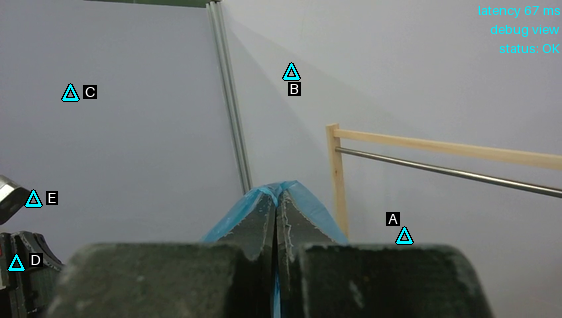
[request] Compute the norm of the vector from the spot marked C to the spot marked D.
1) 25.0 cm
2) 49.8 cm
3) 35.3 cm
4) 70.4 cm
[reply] 2
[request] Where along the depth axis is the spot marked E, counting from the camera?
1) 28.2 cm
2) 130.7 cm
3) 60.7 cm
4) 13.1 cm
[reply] 3
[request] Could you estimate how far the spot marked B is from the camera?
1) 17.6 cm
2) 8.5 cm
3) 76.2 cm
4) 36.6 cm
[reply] 3
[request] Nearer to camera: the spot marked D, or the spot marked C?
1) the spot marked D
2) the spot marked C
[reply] 1
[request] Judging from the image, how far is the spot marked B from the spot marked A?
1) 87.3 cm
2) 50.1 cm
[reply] 2
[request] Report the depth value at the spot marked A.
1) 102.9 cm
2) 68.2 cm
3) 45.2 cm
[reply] 2
